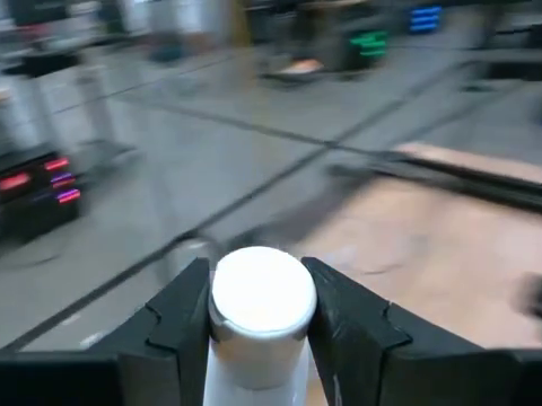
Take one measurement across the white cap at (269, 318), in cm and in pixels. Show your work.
Real size: about 2.3 cm
Endpoints: (211, 318), (309, 318)
Apparent size = 309 - 211 = 98 px
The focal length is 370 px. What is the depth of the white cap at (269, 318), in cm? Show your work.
Depth = focal length * real size / apparent size = 370 * 2.3 / 98 = 8.7 cm
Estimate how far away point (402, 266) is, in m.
0.53
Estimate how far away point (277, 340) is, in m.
0.08
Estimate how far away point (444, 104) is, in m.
3.46
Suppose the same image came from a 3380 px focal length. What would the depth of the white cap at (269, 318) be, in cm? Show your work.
Depth = focal length * real size / apparent size = 3380 * 2.3 / 98 = 79.3 cm
